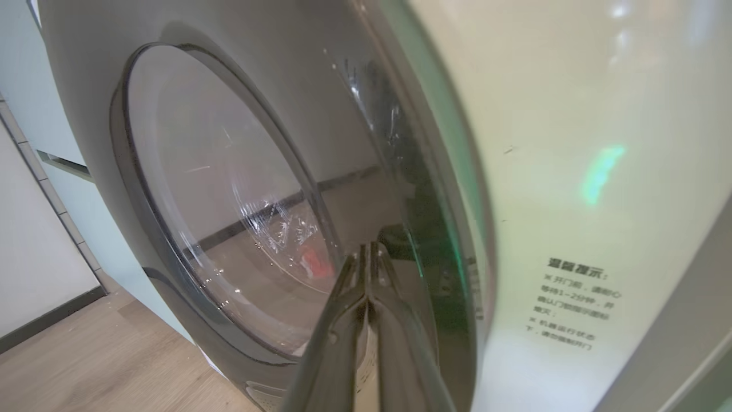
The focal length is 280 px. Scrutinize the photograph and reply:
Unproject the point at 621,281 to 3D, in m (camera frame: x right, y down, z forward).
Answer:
(0.101, 0.030, 0.107)

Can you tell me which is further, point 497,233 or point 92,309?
point 92,309

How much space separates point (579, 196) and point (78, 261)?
4.251 feet

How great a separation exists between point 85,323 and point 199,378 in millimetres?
509

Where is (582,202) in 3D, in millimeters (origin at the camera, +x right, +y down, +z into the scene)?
(82, -2, 103)

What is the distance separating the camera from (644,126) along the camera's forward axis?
0.280ft

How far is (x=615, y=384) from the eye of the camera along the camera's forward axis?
0.125 meters

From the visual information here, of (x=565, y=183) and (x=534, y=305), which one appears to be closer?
(x=565, y=183)

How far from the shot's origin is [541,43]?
0.091 meters

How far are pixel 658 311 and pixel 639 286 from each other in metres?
0.013

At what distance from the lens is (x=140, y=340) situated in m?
0.762

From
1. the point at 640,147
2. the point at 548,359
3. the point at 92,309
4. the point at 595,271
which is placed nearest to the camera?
the point at 640,147

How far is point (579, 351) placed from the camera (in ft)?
0.419

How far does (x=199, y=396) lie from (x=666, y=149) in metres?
0.832

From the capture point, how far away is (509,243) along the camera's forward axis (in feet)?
0.408

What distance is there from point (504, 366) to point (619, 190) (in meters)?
0.114

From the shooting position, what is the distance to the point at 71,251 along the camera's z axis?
850 millimetres

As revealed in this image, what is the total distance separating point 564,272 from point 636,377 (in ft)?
0.206

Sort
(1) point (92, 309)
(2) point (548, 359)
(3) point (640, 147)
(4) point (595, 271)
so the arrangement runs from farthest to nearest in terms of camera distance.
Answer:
(1) point (92, 309) → (2) point (548, 359) → (4) point (595, 271) → (3) point (640, 147)

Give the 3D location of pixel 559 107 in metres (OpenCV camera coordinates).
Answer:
(0.067, -0.035, 0.095)

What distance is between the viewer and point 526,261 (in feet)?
0.405

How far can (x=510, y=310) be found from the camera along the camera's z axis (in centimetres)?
13.8
